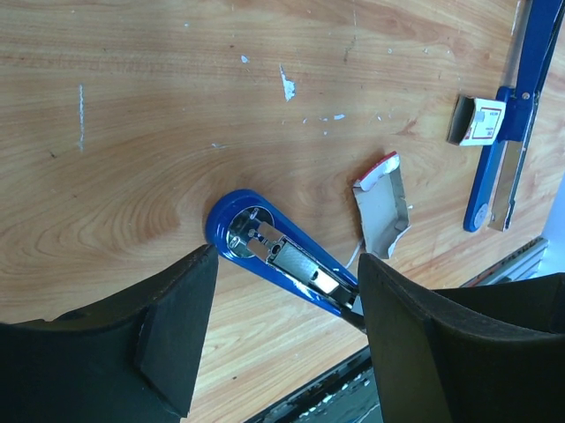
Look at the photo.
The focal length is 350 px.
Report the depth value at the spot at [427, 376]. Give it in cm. 7.4 cm.
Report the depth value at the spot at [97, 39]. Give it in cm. 11.6 cm.
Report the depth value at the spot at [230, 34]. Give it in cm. 14.4 cm.
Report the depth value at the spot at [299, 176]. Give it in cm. 19.7 cm.
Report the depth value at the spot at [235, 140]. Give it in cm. 16.3 cm.
